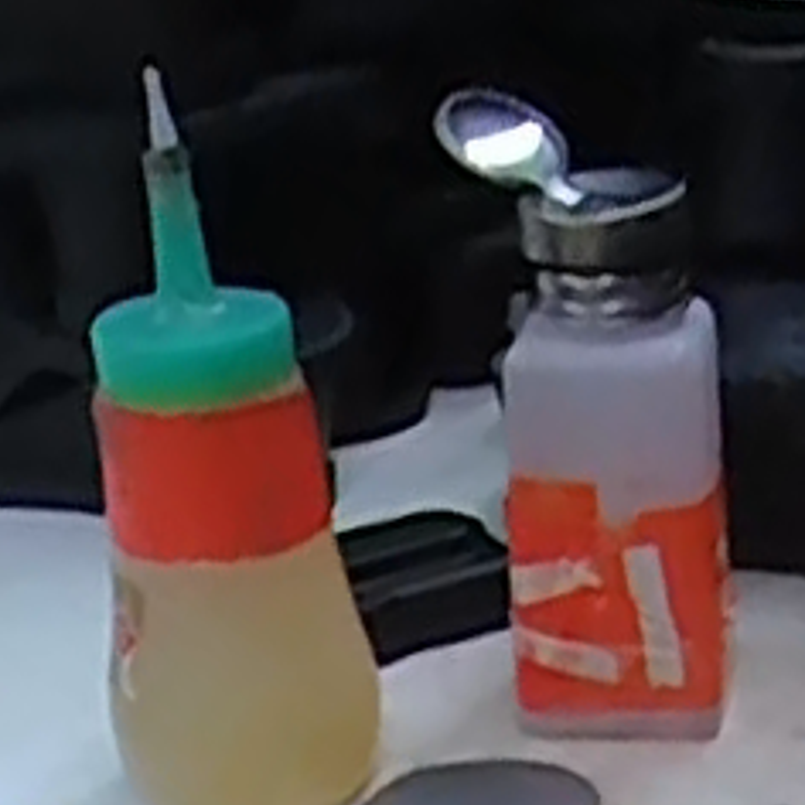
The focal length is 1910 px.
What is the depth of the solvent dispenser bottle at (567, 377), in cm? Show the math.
Opposite edges: (524, 100), (615, 736)
True size ≈ 16.3 cm
Size in pixels = √((615 − 524)² + (736 − 100)²) = 642 px
Depth = focal length × true size ÷ size in pixels = 1910 × 16.3 ÷ 642 = 48.5 cm
